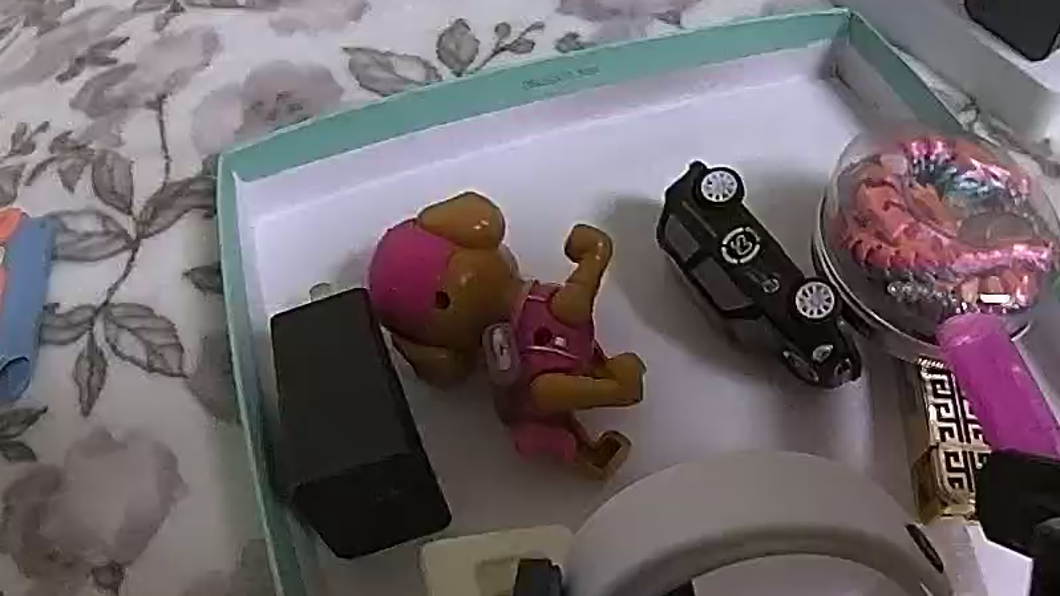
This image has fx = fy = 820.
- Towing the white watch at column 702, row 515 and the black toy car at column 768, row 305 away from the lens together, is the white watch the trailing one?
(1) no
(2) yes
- (2)
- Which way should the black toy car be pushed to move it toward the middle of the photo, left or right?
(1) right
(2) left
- (2)
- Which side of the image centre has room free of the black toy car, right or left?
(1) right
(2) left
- (2)
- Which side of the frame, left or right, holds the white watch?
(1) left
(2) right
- (2)
